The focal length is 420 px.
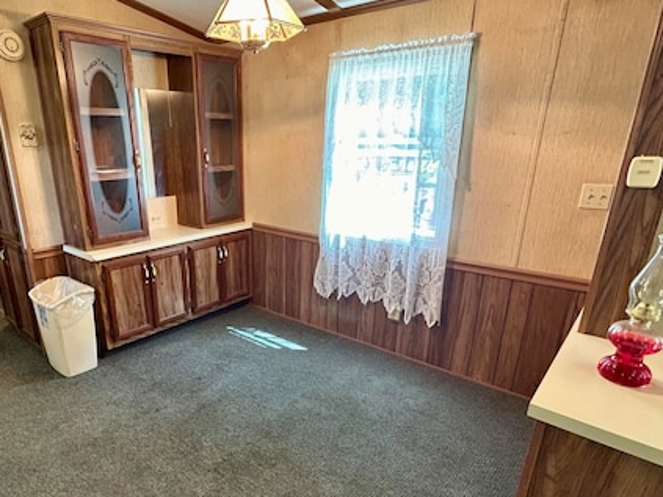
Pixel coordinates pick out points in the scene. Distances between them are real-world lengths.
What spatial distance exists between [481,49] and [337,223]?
1.25 meters

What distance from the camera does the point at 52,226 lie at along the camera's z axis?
8.84 feet

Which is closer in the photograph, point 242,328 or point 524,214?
point 524,214

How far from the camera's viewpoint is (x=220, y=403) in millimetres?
2315

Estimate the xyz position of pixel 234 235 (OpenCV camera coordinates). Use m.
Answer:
(-0.83, -0.09, 3.48)

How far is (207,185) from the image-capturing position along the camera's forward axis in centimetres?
332

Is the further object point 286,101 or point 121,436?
point 286,101

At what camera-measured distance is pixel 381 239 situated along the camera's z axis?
113 inches

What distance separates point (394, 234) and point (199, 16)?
2043 mm

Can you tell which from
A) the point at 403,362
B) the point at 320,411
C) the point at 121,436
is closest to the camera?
the point at 121,436

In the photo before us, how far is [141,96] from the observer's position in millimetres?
3104

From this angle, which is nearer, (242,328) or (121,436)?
(121,436)

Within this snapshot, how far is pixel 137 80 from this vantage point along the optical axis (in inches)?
122

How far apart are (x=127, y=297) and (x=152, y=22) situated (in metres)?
1.99

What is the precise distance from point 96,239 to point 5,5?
1403 millimetres

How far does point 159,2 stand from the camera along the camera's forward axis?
2923 mm

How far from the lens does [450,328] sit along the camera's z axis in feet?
9.20

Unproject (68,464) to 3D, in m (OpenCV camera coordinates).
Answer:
(-1.25, 1.02, 1.74)

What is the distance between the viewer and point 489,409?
97.8 inches

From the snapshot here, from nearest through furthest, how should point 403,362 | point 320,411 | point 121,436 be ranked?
point 121,436 → point 320,411 → point 403,362

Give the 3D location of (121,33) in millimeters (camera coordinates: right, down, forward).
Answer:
(-1311, -1310, 2605)

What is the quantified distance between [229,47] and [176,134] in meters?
0.76

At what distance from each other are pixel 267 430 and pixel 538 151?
202cm
